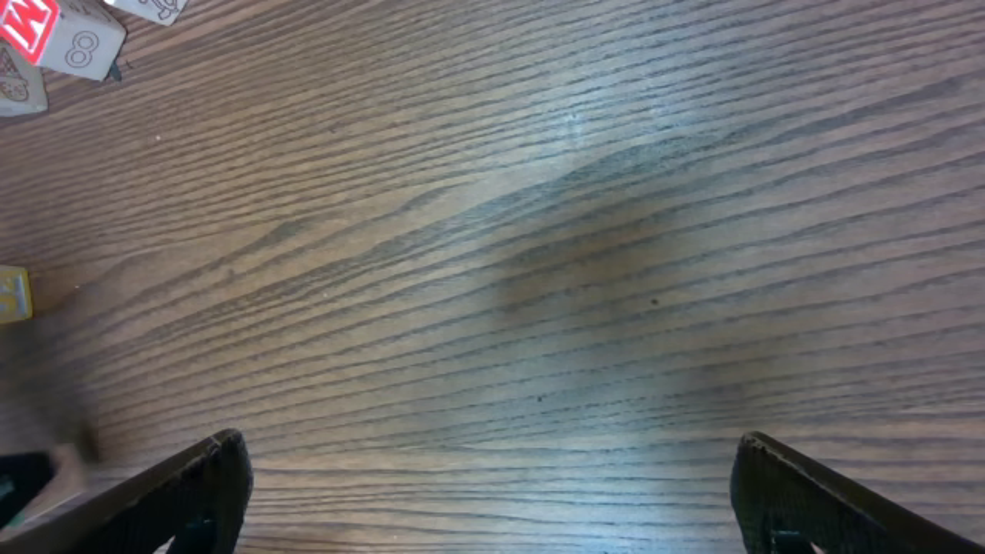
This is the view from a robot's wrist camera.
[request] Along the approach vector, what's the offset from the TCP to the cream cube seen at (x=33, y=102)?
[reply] The fingertips would draw even with the cream cube seen at (x=33, y=102) after a forward move of 196 mm.
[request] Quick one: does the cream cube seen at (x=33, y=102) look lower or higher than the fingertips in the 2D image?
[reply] In the 2D image, the cream cube seen at (x=33, y=102) appears higher than the fingertips.
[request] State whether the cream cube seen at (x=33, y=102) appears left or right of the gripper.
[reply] Aligning the TCP with the cream cube seen at (x=33, y=102) requires a shift to the left.
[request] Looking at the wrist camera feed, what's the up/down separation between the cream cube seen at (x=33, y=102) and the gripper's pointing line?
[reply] In the gripper's frame, the cream cube seen at (x=33, y=102) sits relative to its pointing line, up or down, at 46 mm up.
